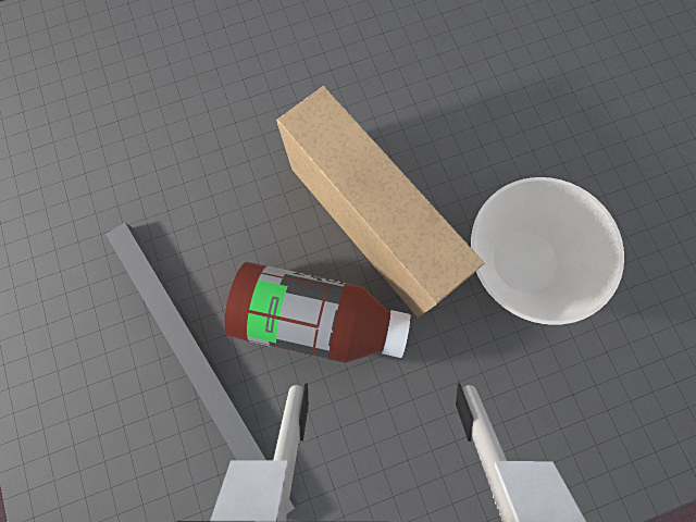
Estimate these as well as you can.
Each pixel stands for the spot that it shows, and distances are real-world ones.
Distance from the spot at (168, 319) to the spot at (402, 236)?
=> 18.0 cm
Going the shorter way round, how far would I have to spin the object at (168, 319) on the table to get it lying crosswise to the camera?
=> 56°
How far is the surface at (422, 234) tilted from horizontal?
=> 0°
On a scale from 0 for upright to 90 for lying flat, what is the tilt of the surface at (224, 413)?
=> 90°
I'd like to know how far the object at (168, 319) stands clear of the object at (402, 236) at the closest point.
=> 12.8 cm
